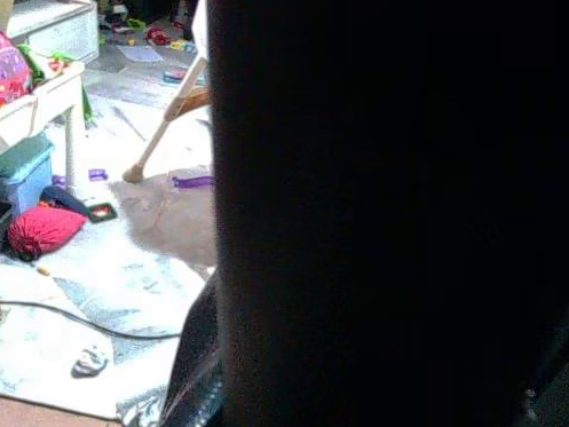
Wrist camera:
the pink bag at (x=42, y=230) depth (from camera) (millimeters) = 1141
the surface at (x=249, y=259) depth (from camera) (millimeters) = 65
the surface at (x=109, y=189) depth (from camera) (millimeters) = 1425
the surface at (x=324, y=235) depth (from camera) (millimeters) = 58
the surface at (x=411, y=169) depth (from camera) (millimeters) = 52
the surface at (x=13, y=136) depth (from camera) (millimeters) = 963
